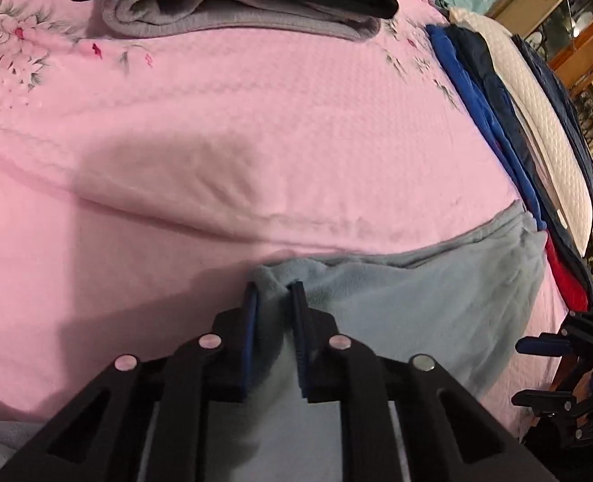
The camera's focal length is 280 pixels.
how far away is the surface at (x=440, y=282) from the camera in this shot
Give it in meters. approx. 0.182 meters
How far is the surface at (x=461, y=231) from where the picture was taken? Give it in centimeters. approx. 22.1 centimeters
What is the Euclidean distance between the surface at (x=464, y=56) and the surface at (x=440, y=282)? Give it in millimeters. approx. 430 millimeters
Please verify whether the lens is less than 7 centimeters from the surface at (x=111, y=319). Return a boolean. false
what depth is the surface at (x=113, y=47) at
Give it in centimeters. approx. 11.4 centimeters
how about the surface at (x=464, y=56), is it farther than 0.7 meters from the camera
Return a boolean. false
